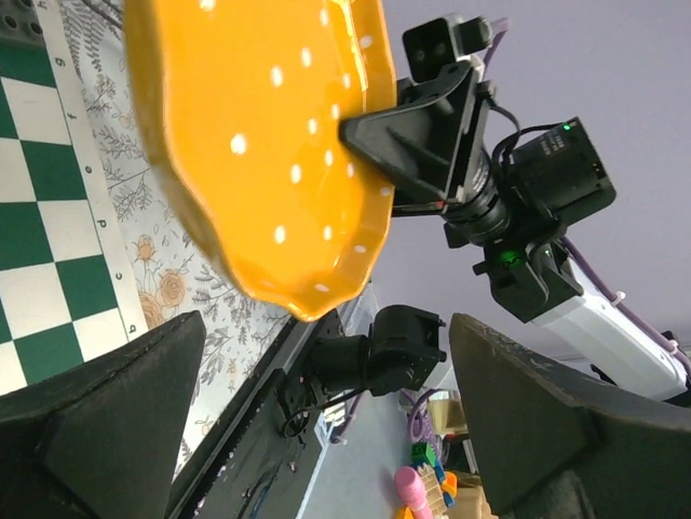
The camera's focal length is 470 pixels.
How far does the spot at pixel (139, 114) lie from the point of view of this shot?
It's 13 cm away.
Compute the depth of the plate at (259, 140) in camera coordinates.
Depth: 19 cm.
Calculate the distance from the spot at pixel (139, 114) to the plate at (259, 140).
They're about 6 cm apart.
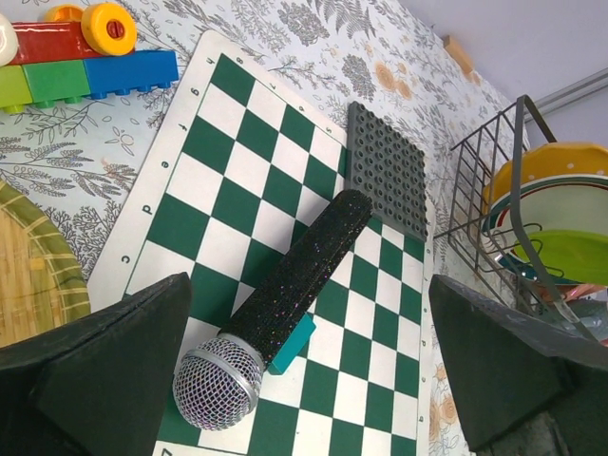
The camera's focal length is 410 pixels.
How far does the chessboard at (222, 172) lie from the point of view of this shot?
It's 32 cm away.
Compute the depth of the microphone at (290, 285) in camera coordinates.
Depth: 28 cm.
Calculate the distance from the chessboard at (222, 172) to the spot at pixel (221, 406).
They're about 17 cm apart.
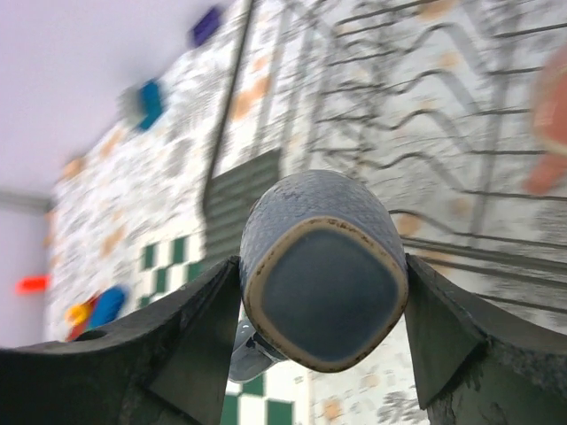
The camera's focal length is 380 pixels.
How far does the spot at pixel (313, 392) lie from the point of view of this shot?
It's 34 cm away.
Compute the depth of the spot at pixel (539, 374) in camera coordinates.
Depth: 5 cm.
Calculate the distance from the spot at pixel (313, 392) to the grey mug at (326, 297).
They're about 27 cm apart.
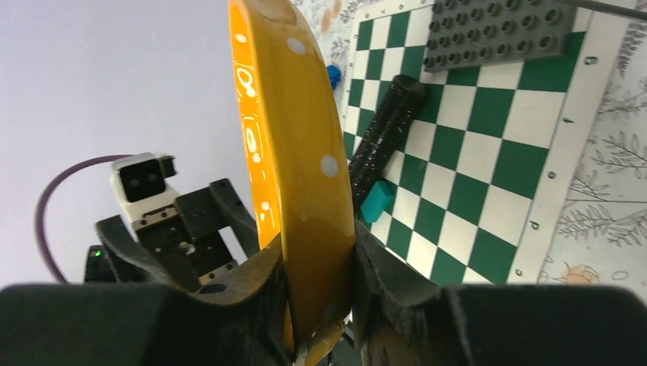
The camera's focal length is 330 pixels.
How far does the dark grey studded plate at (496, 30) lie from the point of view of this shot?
It's 25 cm away.
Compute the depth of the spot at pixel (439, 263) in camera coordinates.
Depth: 31 cm.
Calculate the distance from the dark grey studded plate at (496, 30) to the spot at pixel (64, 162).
They're about 81 cm apart.
